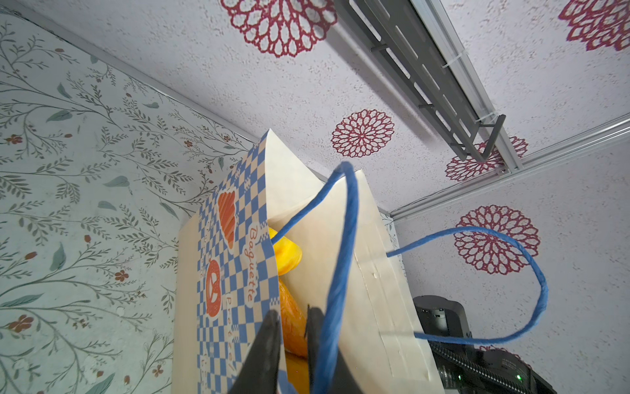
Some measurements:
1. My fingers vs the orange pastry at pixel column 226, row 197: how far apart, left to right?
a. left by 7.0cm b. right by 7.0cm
a
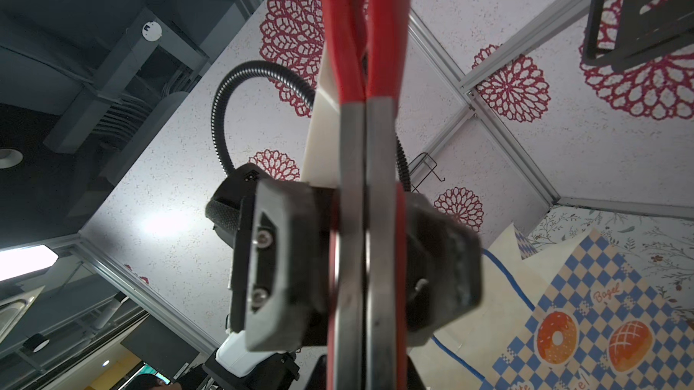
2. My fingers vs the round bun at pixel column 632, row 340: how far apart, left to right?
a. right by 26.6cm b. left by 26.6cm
a
